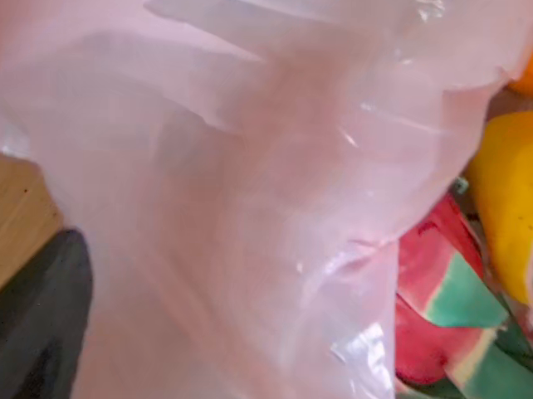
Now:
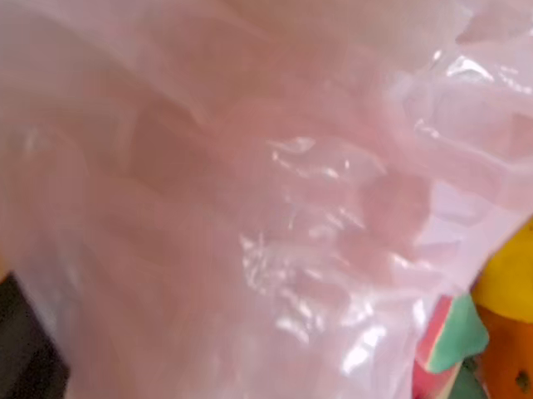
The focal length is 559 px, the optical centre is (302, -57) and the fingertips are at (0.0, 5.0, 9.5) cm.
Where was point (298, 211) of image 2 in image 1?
[284, 193]
